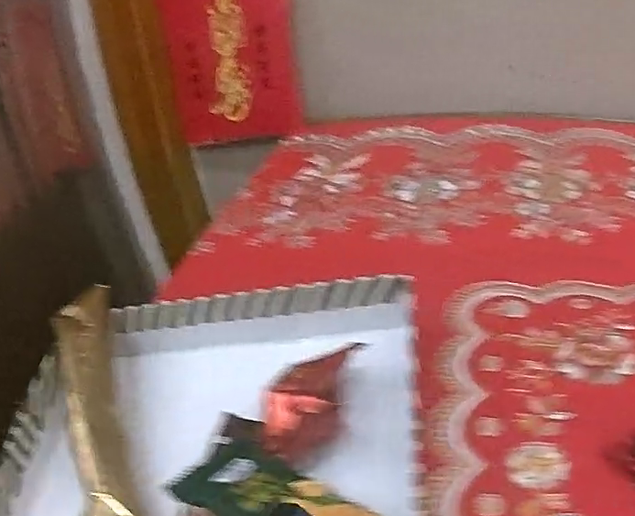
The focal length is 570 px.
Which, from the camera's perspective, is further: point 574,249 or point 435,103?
point 435,103

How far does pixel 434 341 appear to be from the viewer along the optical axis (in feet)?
1.032

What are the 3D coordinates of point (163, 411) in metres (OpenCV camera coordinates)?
(-0.093, 0.083, 0.311)

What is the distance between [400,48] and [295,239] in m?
0.285

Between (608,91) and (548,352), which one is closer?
(548,352)

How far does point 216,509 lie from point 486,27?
53.4 cm

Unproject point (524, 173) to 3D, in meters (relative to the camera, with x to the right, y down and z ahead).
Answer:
(0.176, -0.078, 0.466)

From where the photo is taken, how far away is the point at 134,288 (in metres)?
0.722

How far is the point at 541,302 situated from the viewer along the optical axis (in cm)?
32.2

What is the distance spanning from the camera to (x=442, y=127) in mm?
579

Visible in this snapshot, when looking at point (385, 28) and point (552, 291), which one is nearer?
point (552, 291)

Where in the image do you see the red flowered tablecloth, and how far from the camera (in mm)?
(570, 245), 366 mm

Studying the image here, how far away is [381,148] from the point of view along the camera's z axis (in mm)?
558

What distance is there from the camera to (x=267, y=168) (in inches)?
22.65

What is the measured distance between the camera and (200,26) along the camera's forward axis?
636mm

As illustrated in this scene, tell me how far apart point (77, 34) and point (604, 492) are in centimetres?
65.2

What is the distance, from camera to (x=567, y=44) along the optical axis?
1.746ft

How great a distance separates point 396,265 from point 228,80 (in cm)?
38.8
